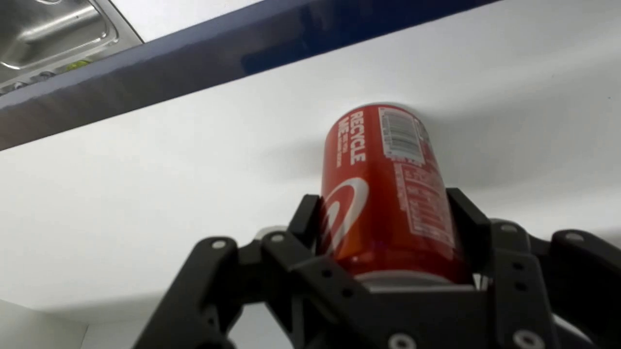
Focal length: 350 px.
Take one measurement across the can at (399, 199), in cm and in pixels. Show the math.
True span ≈ 5.4 cm
Edges: (322, 222), (444, 186)
Apparent span = √((444 - 322)² + (222 - 186)²) = 127 px
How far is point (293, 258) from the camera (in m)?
0.106
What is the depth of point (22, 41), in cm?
95.6
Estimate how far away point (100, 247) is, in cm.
30.4
